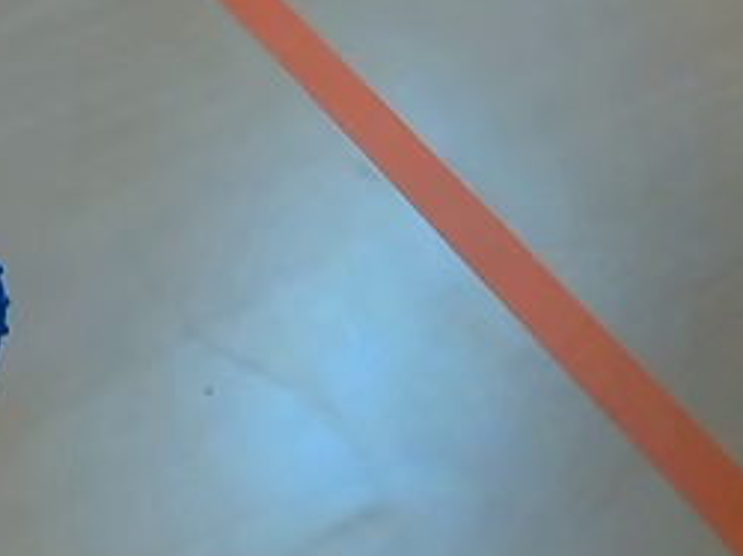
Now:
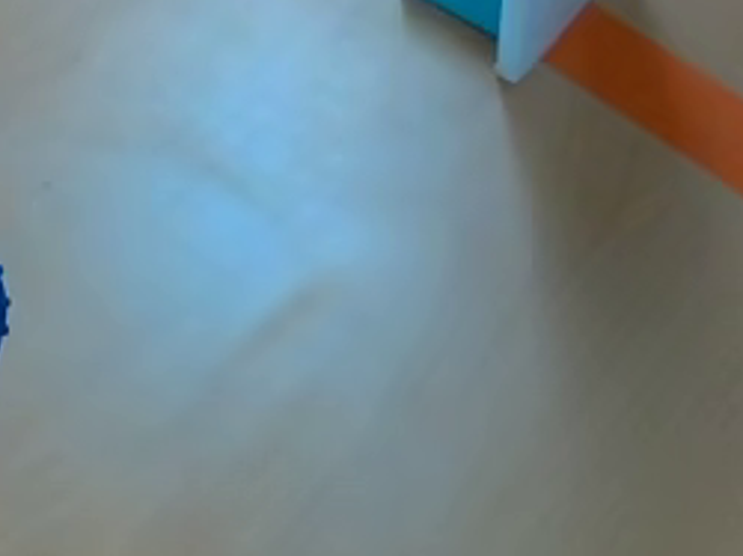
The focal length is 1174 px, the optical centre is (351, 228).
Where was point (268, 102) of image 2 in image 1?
[375, 369]
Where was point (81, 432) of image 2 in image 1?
out of view
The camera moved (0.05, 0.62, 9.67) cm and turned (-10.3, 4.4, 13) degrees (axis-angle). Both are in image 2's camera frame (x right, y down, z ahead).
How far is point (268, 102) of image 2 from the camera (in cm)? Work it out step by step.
Same point in image 1: (375, 369)
Lens distortion: small
Without the rotation = (375, 369) rotated by (10.3, -4.4, -13) degrees = (293, 160)
Parallax in y = 160 - 102 = 58 px
Pixels from centre = 160 - 228 = -68 px
Depth = (focal length * move down - pixels from centre * move ahead) / parallax = (1174 * 0.62 - (-68) * 9.67) / 58 = (727.88 - (-657.56)) / 58 = 1385.44 / 58 = 23.9 cm
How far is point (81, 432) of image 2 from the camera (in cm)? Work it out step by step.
Same point in image 1: out of view, so can't triangulate
Depth by eye ≈ 21.4 cm
